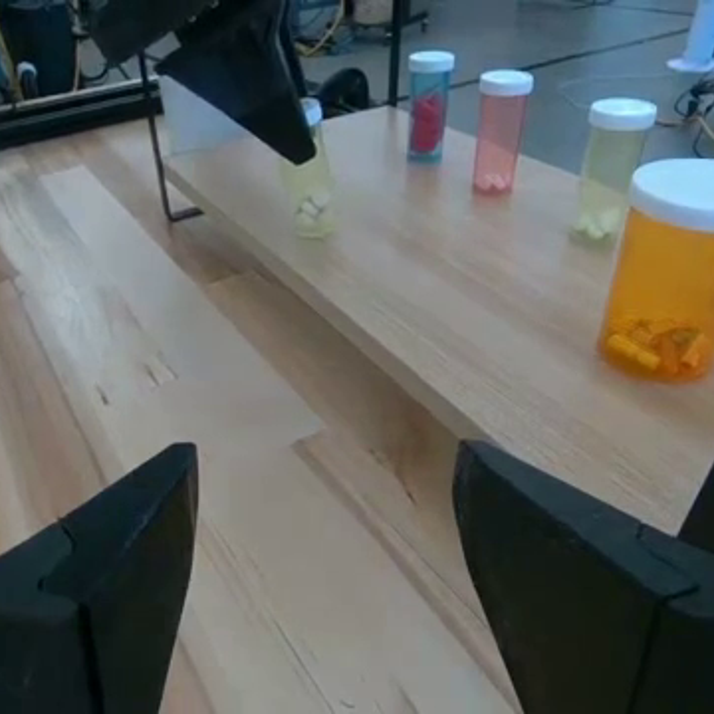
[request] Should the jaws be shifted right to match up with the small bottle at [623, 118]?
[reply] yes
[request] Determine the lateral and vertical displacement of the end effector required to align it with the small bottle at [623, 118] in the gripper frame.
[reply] Go 15 centimeters to the right and 6 centimeters up.
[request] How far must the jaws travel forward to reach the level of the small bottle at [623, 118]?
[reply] That'd be 20 centimeters.
